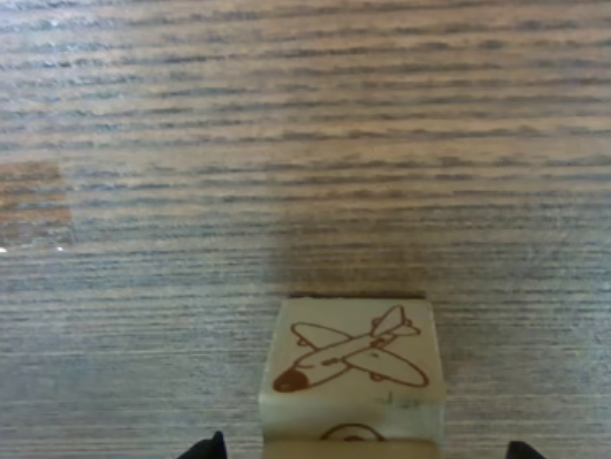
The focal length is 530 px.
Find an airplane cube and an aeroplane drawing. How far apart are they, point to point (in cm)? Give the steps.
Airplane cube: pixel (353, 388), depth ≈ 8.4 cm
Aeroplane drawing: pixel (345, 353), depth ≈ 9.2 cm
Offset in the image plane ≈ 0.5 cm
Depth offset = 9.2 - 8.4 = 0.8 cm
Distance = √(offset in the image plane² + depth offset²) = √(0.5² + 0.8²) = 0.9 cm
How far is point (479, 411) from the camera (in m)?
0.124
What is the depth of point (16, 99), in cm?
8.9
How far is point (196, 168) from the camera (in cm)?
9.5
